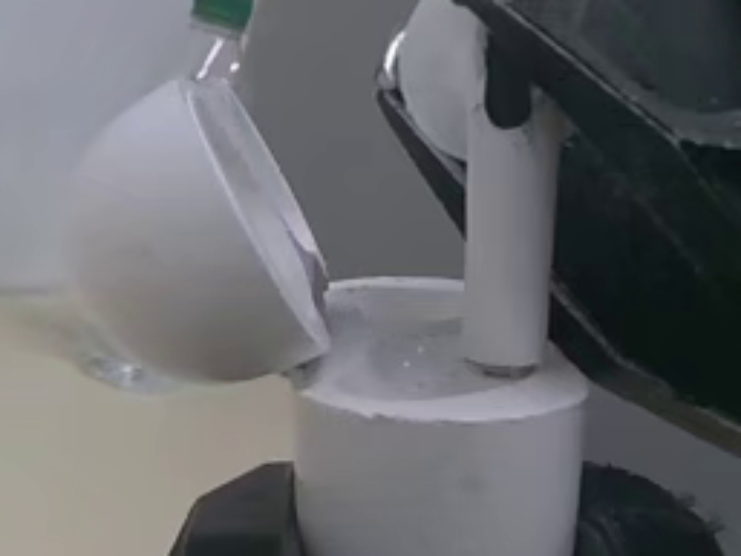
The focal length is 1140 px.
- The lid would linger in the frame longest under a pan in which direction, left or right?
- left
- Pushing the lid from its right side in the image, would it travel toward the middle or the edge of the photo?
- the edge
